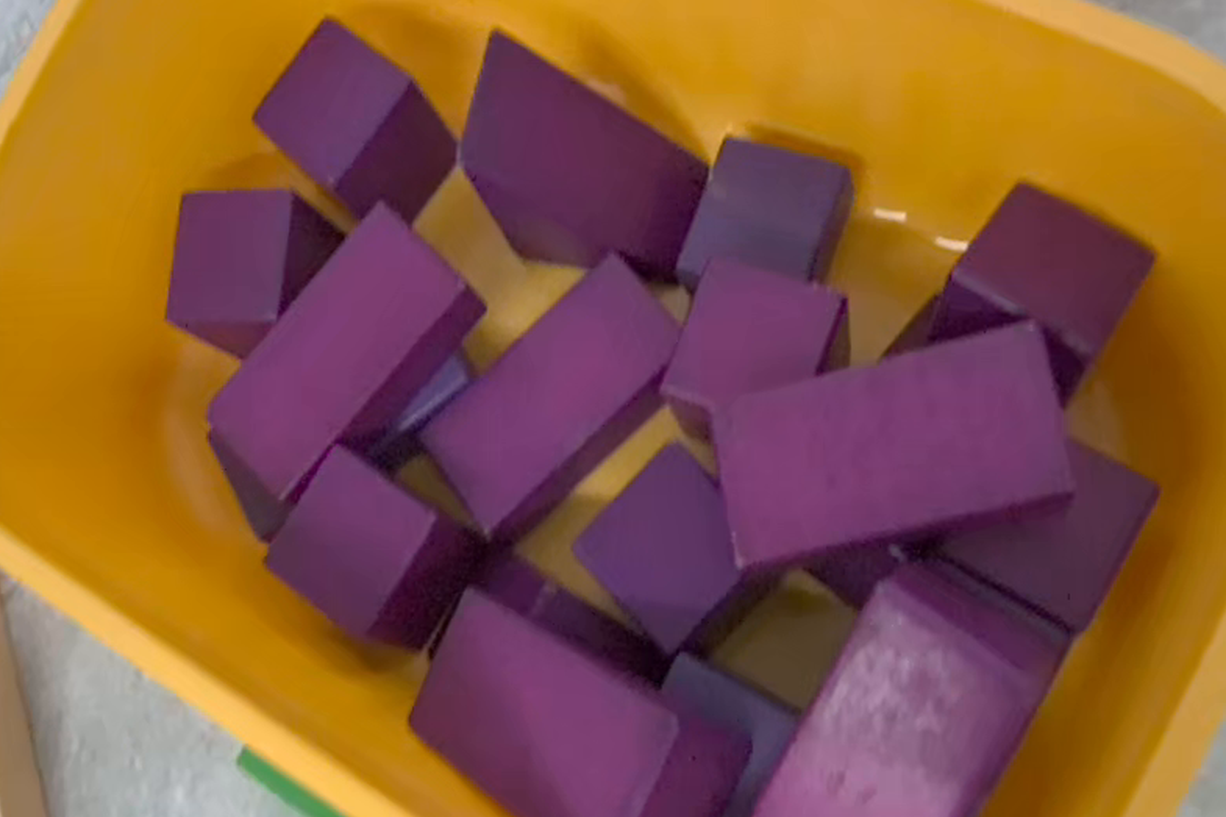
To grasp the small purple brick near [558, 403], what opening width is needed?
Around 1.1 in
Which has more distance from the camera: the purple bar near [901, 449] or the small purple brick near [558, 403]?
The small purple brick
The purple bar near [901, 449]: how long?
Around 2.3 in
Please check if the purple bar near [901, 449]'s width goes beyond 2.1 in. Yes or no?
No
how long is the small purple brick near [558, 403]
Around 2.1 in
